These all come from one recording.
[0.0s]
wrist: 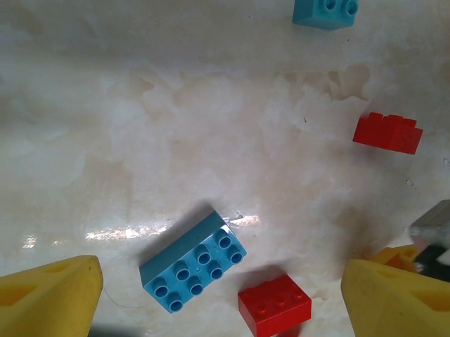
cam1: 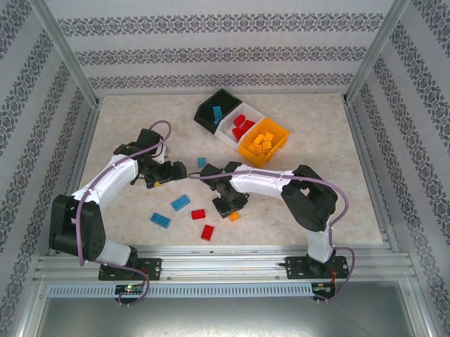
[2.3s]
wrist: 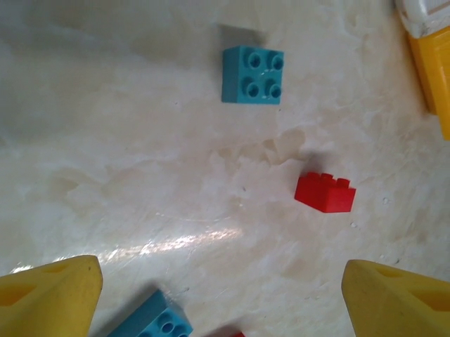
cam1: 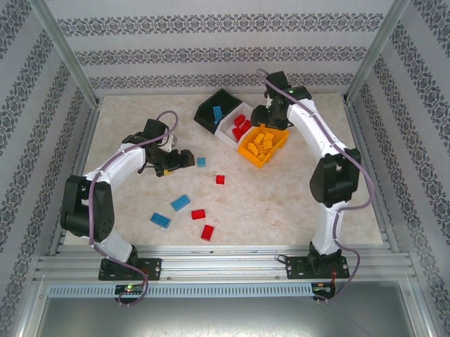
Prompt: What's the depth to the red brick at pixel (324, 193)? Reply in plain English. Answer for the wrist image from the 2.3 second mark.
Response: The camera is 20.2 cm from the red brick at pixel (324, 193).

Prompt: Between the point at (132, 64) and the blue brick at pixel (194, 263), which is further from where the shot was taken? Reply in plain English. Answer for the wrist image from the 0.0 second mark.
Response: The blue brick at pixel (194, 263), it's more distant.

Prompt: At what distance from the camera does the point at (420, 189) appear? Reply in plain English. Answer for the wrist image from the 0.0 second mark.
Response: That's 27.2 cm.

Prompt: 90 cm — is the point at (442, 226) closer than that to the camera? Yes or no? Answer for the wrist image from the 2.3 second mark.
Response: yes

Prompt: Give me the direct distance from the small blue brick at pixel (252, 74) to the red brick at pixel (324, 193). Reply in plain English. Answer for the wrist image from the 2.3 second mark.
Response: Around 10.2 cm, point to point.

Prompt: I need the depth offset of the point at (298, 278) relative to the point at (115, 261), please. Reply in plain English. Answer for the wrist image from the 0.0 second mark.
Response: 6.8 cm more distance.

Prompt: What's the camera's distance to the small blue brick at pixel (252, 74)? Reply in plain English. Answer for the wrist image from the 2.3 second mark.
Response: Roughly 15.9 cm from the viewpoint.

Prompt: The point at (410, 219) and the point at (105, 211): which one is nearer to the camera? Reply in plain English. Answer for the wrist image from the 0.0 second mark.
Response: Looks like the point at (105, 211).

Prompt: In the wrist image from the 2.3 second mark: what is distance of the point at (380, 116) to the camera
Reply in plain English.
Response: Close to 25.4 cm.

